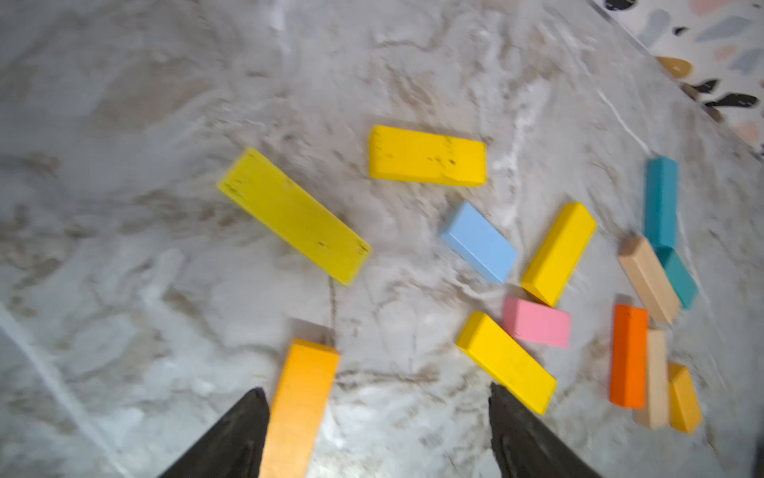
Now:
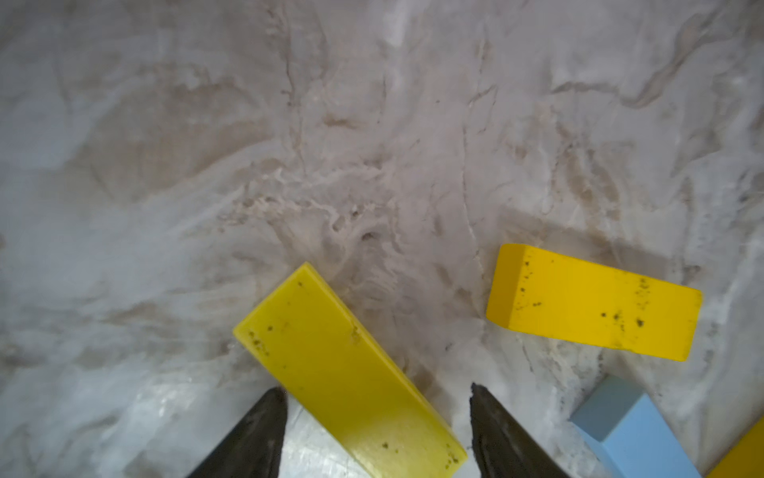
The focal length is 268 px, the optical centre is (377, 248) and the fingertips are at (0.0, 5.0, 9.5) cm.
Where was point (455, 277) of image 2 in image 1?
[346, 157]
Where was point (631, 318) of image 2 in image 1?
[446, 159]
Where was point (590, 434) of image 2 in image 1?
[443, 232]
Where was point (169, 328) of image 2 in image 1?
[175, 204]
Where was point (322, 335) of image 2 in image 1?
[269, 183]
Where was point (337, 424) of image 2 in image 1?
[288, 231]
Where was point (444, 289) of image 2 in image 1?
[341, 164]
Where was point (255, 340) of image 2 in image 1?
[230, 188]
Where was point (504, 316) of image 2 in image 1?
[372, 165]
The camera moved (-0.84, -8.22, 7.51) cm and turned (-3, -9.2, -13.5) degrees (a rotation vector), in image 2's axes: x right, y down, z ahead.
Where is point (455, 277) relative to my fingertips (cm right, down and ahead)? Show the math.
Same point in image 1: (346, 157)
Lens distortion: small, but non-square pixels can throw off triangulation
Depth ~ 11.2 cm
Right of the camera = (x - centre x) * depth / focal length = (455 - 377) * 11.2 / 268 = 3.3 cm
Down from the camera = (y - centre y) * depth / focal length = (277 - 248) * 11.2 / 268 = 1.2 cm
From the fingertips = (right, down, depth) - fingertips = (3.3, 1.2, 11.2) - (0.0, 5.0, 9.5) = (3.3, -3.8, 1.7) cm
Between the fingers? no
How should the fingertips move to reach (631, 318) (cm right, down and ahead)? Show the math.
Same point in image 1: (446, 159)
Lens distortion: small, but non-square pixels can throw off triangulation
Depth ~ 11.2 cm
Right of the camera ~ 10.7 cm
Down from the camera ~ 2.7 cm
From the fingertips = (right, down, depth) - fingertips = (10.7, 2.7, 11.2) - (0.0, 5.0, 9.5) = (10.7, -2.3, 1.7) cm
Between the fingers? no
